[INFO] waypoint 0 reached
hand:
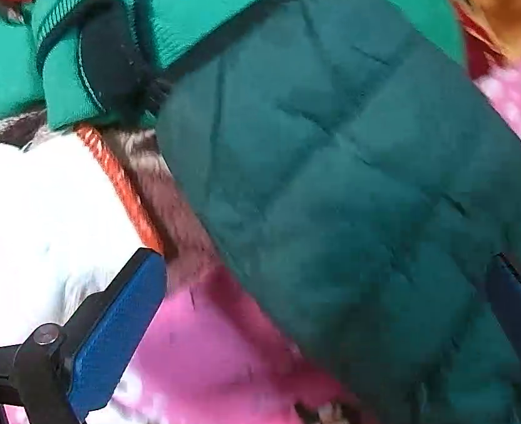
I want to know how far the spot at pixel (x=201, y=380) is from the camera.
14.0 cm
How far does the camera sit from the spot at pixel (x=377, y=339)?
13.0 cm
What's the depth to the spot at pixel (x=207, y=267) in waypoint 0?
15.2 cm
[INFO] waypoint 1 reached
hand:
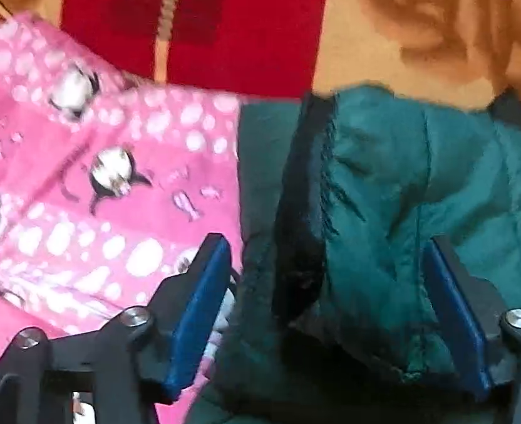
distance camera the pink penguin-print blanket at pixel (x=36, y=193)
24.0 cm
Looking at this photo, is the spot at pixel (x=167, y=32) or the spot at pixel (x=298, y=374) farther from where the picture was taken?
the spot at pixel (x=167, y=32)
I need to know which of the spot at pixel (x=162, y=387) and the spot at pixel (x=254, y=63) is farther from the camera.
the spot at pixel (x=254, y=63)
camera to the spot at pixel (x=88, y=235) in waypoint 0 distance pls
14.0 cm
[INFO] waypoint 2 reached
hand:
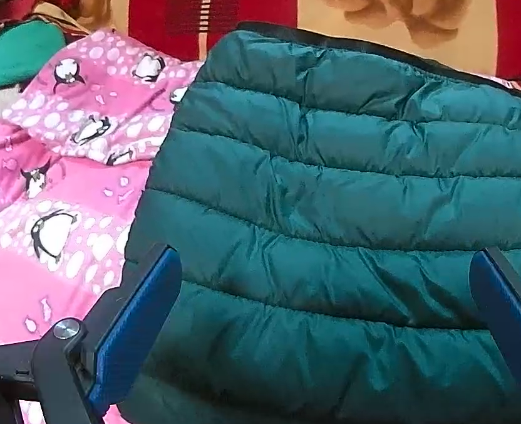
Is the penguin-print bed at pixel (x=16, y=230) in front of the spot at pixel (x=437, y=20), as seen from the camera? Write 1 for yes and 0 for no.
1
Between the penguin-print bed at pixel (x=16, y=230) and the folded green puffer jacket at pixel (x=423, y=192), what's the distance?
34.0 cm
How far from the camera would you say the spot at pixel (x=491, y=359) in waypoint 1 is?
6.6 cm
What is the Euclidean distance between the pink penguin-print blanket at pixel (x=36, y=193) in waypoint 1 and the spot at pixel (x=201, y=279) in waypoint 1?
20.2 cm
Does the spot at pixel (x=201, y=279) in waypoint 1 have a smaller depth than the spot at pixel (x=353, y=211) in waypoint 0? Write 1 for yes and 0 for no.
1
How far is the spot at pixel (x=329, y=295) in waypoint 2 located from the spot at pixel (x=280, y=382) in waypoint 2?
4.3 cm
